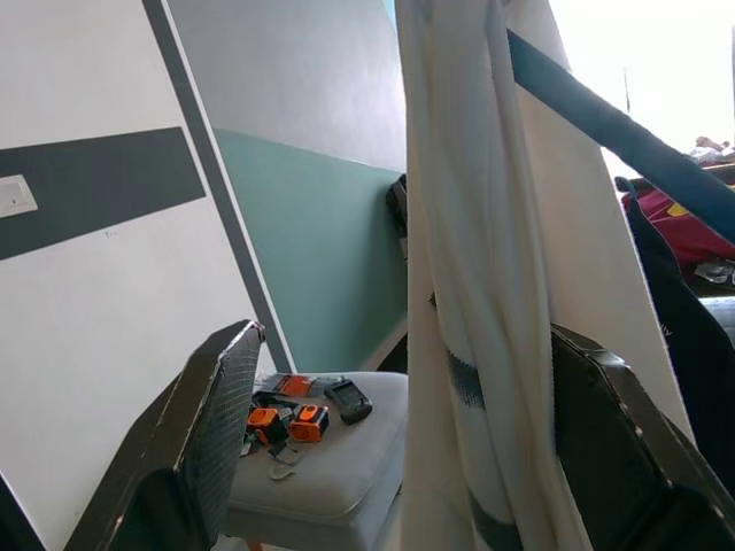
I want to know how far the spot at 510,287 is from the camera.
8.8 cm.
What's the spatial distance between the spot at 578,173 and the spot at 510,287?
3.9 cm.
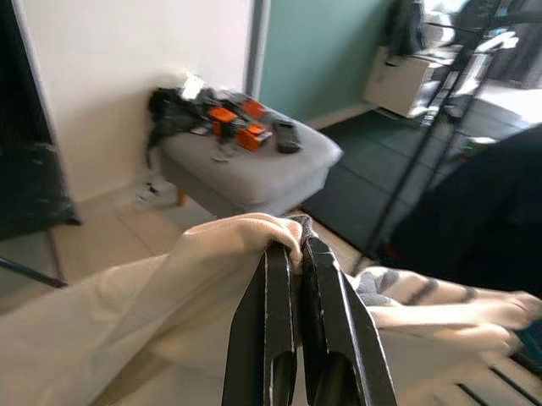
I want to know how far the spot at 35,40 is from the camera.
87.5 cm.
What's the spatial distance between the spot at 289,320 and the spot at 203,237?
4.1 cm.
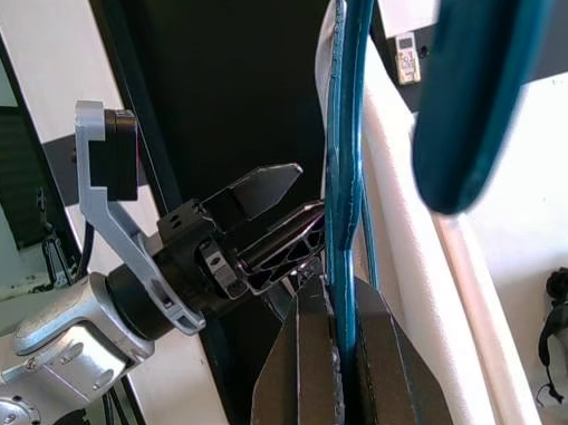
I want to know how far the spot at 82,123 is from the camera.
20.8 cm.
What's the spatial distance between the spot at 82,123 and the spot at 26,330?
11.7 cm.
